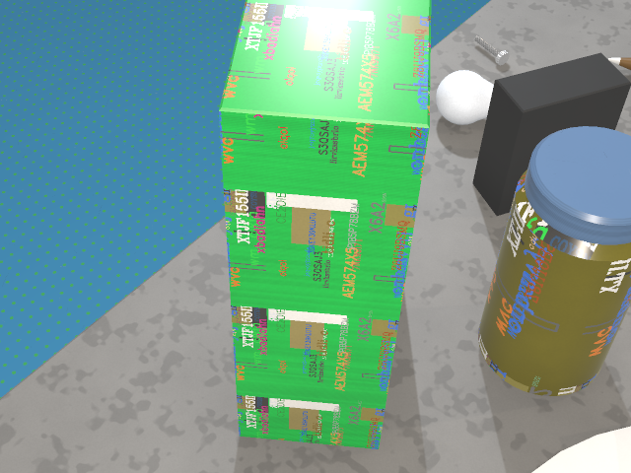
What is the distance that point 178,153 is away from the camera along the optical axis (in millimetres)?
1558

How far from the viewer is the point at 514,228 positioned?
39.1 centimetres

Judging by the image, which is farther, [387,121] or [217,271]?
[217,271]

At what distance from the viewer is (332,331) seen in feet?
1.185

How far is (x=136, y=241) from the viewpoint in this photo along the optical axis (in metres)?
1.425

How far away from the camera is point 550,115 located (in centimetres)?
47.9

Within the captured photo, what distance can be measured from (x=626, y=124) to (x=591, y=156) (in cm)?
22.2

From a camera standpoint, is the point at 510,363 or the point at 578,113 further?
the point at 578,113

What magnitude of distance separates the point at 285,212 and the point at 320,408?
122 mm

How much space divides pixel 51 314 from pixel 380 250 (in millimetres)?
1086

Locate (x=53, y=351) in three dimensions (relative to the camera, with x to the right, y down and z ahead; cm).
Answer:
(-36.0, 15.8, 128.8)

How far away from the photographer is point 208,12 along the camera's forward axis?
1827 mm

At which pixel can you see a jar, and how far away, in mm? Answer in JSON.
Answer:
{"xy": [562, 264], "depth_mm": 375}

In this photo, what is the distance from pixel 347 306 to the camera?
0.349 m

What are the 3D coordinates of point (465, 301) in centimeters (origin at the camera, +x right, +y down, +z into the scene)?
(7.8, 3.3, 48.5)

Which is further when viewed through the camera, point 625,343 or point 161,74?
point 161,74

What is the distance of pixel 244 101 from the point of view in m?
0.285

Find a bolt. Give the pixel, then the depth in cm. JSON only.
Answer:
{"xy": [500, 56], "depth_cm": 61.0}

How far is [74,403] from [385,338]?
16.3 cm
